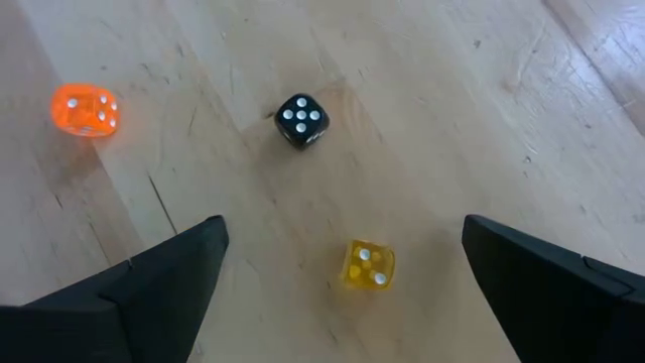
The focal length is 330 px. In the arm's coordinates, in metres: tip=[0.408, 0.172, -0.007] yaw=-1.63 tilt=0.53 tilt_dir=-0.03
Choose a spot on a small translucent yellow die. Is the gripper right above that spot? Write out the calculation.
Small translucent yellow die: at (368, 267)
Going straight down, the gripper lands at: (353, 235)
Offset right in the image: about 0.004 m
Offset up in the image: about -0.010 m
Image right, in the arm's axes = (cos(yaw), sin(yaw)) = (cos(-1.63), sin(-1.63)) = (-0.059, -0.998)
Image up, in the arm's axes = (-sin(yaw), cos(yaw)) = (0.998, -0.059)
Move = offset right * image right + offset up * image up = 0.004 * (-0.059, -0.998) + (-0.010) * (0.998, -0.059) = (-0.010, -0.003) m
Goal = tip + move = (0.408, 0.172) + (-0.010, -0.003) = (0.398, 0.169) m
Distance to move = sqrt((-0.010)^2 + (-0.003)^2) = 0.010 m
Lined up (within 0.02 m)? 0.010 < 0.02, so yes
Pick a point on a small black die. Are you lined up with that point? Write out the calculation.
Small black die: at (300, 115)
Going straight down, the gripper lands at: (353, 235)
Offset right in the image: about -0.016 m
Offset up in the image: about 0.037 m
Image right, in the arm's axes = (cos(yaw), sin(yaw)) = (cos(-1.63), sin(-1.63)) = (-0.059, -0.998)
Image up, in the arm's axes = (-sin(yaw), cos(yaw)) = (0.998, -0.059)
Move = offset right * image right + offset up * image up = -0.016 * (-0.059, -0.998) + 0.037 * (0.998, -0.059) = (0.038, 0.014) m
Goal = tip + move = (0.408, 0.172) + (0.038, 0.014) = (0.446, 0.186) m
Distance to move = sqrt(0.038^2 + 0.014^2) = 0.040 m
Lined up (within 0.02 m)? 0.040 >= 0.02, so no
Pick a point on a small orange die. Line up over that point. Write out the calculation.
Small orange die: at (84, 102)
Going straight down, the gripper lands at: (353, 235)
Offset right in the image: about -0.086 m
Offset up in the image: about 0.041 m
Image right, in the arm's axes = (cos(yaw), sin(yaw)) = (cos(-1.63), sin(-1.63)) = (-0.059, -0.998)
Image up, in the arm's axes = (-sin(yaw), cos(yaw)) = (0.998, -0.059)
Move = offset right * image right + offset up * image up = -0.086 * (-0.059, -0.998) + 0.041 * (0.998, -0.059) = (0.046, 0.083) m
Goal = tip + move = (0.408, 0.172) + (0.046, 0.083) = (0.454, 0.255) m
Distance to move = sqrt(0.046^2 + 0.083^2) = 0.095 m
Lined up before the move (within 0.02 m)? 0.095 >= 0.02, so no
